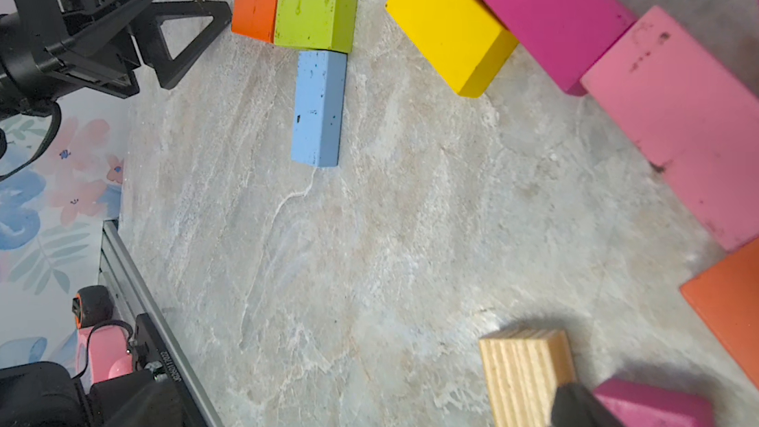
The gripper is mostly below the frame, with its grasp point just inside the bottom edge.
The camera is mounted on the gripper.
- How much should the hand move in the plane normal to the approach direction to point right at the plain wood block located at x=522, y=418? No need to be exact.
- right by 5 cm / down by 7 cm
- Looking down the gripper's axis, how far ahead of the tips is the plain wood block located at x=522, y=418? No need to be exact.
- 4 cm
